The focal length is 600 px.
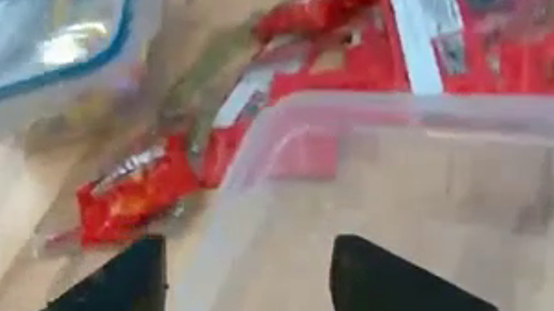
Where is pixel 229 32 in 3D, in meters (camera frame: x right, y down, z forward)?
(-0.039, -0.096, 0.464)

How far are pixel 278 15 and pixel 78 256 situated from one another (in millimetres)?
222

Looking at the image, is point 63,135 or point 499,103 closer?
point 499,103

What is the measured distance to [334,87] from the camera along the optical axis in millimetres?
388

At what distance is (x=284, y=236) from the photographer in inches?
13.26

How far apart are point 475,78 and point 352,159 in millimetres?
80

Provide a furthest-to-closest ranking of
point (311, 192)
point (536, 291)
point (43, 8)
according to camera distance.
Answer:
point (43, 8), point (311, 192), point (536, 291)

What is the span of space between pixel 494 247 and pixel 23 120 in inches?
11.93

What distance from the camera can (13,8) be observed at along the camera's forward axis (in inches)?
18.36

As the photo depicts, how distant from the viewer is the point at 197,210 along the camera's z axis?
14.44 inches

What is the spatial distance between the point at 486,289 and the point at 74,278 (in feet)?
0.777

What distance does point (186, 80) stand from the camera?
44.7 centimetres

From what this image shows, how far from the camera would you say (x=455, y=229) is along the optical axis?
30.9 centimetres

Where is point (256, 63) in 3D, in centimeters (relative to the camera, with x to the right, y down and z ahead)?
(-1.6, -6.6, 43.1)

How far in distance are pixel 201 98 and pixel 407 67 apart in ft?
0.470

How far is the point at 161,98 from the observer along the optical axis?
17.45 inches

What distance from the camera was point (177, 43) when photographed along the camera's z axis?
0.480 m

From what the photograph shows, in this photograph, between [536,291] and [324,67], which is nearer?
[536,291]

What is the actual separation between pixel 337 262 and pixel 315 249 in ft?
0.729

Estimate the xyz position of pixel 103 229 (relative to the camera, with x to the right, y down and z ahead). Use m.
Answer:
(-0.113, 0.048, 0.374)

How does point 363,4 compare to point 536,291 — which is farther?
point 363,4

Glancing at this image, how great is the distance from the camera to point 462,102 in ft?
1.101

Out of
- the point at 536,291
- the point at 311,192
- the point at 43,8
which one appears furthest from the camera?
the point at 43,8
